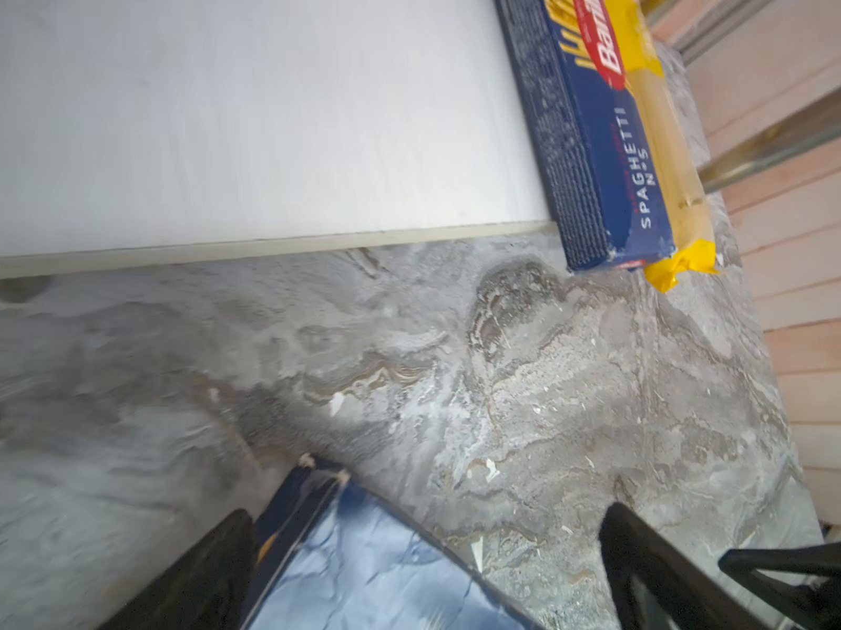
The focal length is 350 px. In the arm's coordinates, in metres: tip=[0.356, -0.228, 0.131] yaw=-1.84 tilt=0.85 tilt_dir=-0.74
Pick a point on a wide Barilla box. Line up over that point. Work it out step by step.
Wide Barilla box: pixel (579, 44)
Spot straight below the gripper: (364, 499)
Offset right in the picture: about 0.108 m
Offset up in the picture: about 0.230 m
Picture right, in the arm's axes = (cos(yaw), sin(yaw)) = (cos(-1.84), sin(-1.84)) = (-0.266, -0.964)
Picture up, in the arm's axes = (-sin(yaw), cos(yaw)) = (0.964, -0.266)
Move = offset right * picture right + offset up * picture up = 0.108 * (-0.266, -0.964) + 0.230 * (0.964, -0.266) = (0.193, -0.165) m
New position = tip + move = (0.356, -0.228) + (0.193, -0.165) = (0.549, -0.393) m
Length of the move = sqrt(0.193^2 + (-0.165)^2) = 0.254 m
Lined up already (within 0.02 m)? 0.254 >= 0.02, so no
